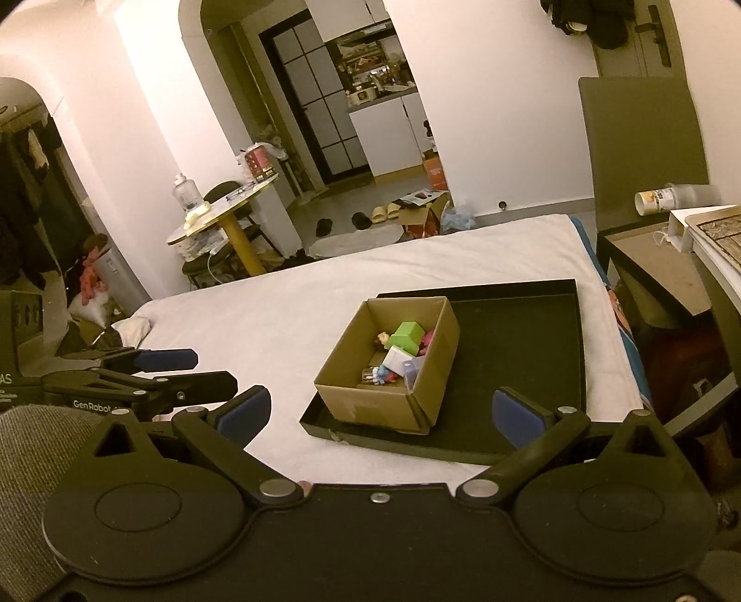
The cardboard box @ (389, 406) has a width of 19.2 centimetres.
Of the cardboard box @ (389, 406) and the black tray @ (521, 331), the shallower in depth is the cardboard box.
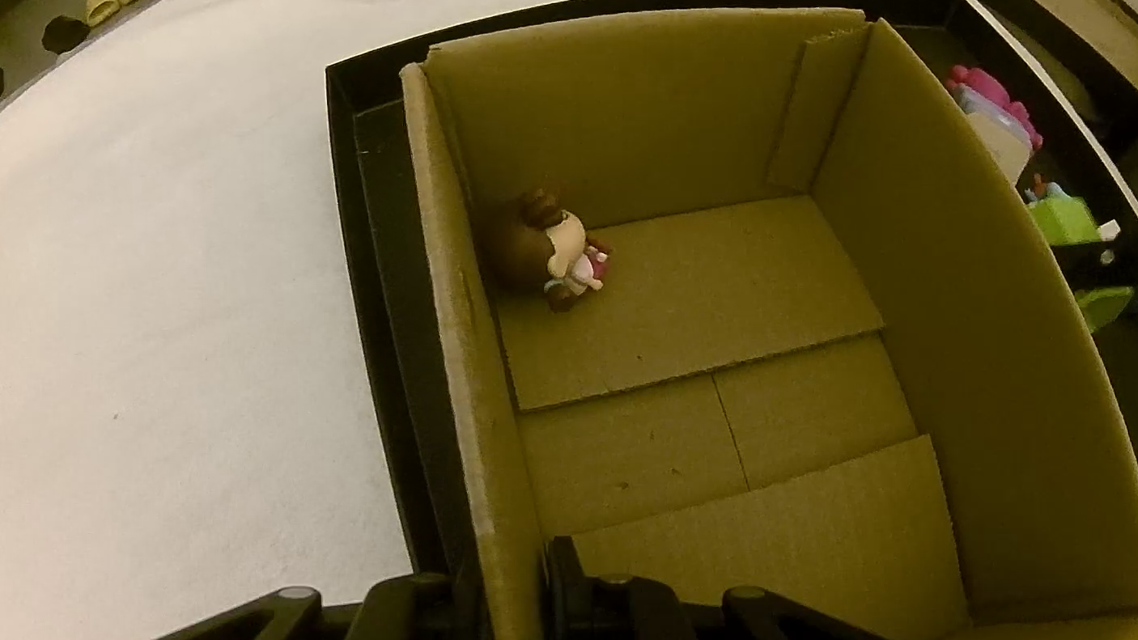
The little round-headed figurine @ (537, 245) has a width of 4.1 centimetres.
